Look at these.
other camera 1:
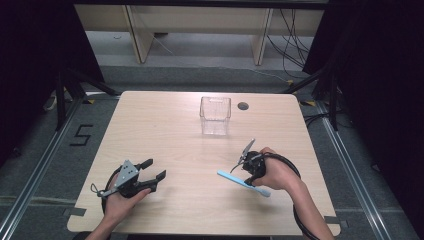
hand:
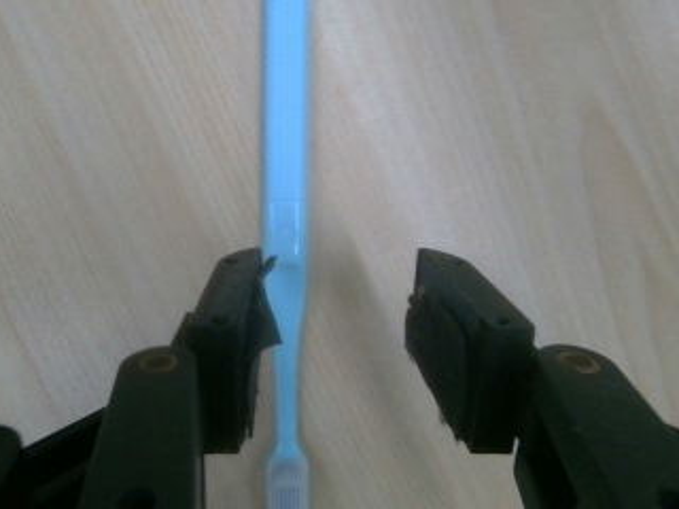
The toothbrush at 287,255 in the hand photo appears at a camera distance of 12.9 cm.
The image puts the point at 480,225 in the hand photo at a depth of 13.8 cm.
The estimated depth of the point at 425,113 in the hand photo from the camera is 13.4 cm.
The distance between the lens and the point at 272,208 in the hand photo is 12.8 cm.
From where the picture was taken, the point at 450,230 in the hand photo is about 13.7 cm away.
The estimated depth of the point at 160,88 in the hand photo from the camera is 12.5 cm.
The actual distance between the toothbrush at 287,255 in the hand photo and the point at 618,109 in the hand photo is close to 10.4 cm.
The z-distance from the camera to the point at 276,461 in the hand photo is 13.5 cm.
